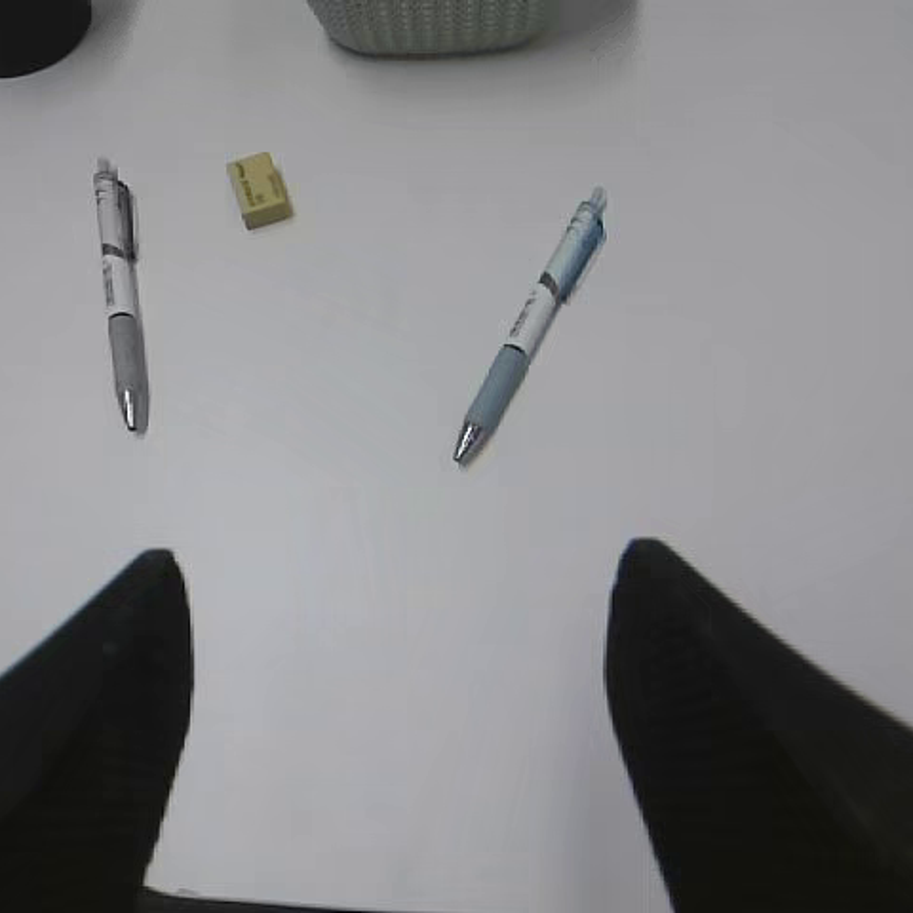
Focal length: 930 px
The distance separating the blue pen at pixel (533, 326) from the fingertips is 10.9 inches.
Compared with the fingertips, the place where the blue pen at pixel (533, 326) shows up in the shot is higher.
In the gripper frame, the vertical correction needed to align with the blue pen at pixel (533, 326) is 2.0 inches down.
